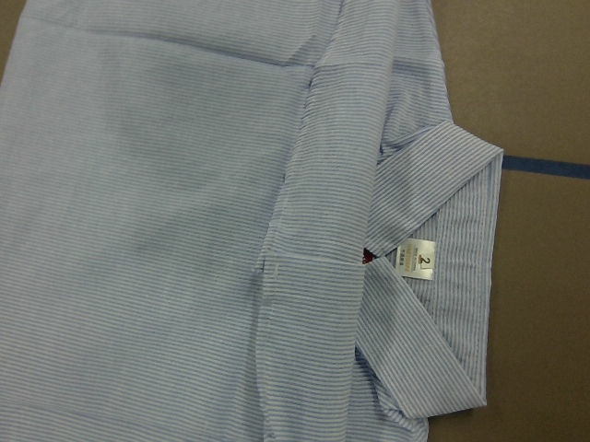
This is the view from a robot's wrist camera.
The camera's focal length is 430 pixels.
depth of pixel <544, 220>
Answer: 11 inches
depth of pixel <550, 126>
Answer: 11 inches
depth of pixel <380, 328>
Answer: 11 inches
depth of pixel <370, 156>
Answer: 11 inches
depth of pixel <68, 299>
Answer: 11 inches
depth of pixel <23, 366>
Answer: 11 inches
